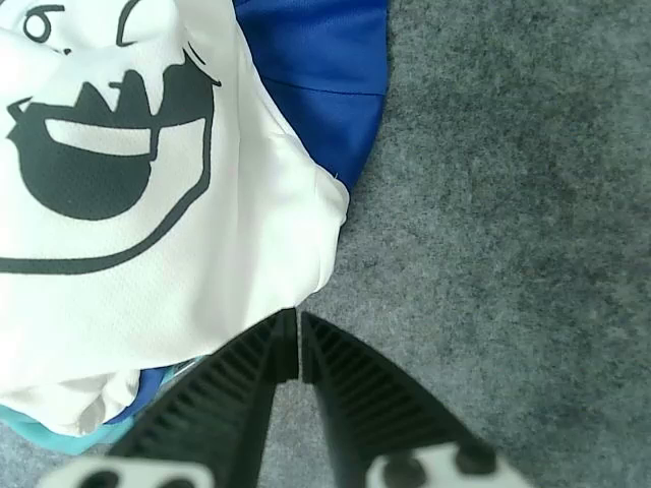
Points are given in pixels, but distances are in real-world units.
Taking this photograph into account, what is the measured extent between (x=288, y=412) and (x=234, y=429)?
191 millimetres

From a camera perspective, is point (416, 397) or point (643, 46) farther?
point (643, 46)

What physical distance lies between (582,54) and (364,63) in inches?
4.29

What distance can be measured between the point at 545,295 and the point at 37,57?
0.833 feet

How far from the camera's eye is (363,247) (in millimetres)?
250

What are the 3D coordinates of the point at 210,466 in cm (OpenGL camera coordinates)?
(-1.9, -3.7, -7.8)

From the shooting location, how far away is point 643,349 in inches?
9.80

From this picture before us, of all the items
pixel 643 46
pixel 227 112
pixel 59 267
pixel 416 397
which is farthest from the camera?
pixel 643 46

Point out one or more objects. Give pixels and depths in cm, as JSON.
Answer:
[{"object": "white shirt", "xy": [153, 255], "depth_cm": 15.3}, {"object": "blue shirt", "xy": [326, 80], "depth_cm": 23.1}]

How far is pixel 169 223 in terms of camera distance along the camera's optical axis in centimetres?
15.7

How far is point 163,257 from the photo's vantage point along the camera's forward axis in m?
0.155

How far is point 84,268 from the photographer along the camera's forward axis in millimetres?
143

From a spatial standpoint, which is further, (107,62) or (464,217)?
(464,217)

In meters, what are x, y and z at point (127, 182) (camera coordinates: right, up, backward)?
(-0.064, 0.020, -0.150)

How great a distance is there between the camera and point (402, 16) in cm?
23.3

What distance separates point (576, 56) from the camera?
230mm

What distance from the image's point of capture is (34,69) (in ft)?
0.514
